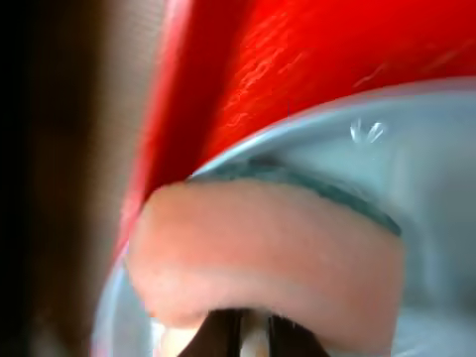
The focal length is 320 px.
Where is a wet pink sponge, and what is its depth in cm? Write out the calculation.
Position in the image: (246, 243)
Opposite edges: (131, 241), (403, 278)
Size in pixels = sqrt((403 - 131)^2 + (278 - 241)^2) = 275 px
True size: about 7.0 cm
Depth = focal length * true size / size in pixels = 320 * 7.0 / 275 = 8.1 cm
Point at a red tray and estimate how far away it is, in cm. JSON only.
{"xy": [263, 58], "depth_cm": 8.1}
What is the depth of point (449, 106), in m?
0.071
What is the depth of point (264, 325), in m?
0.073
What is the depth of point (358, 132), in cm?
7.7
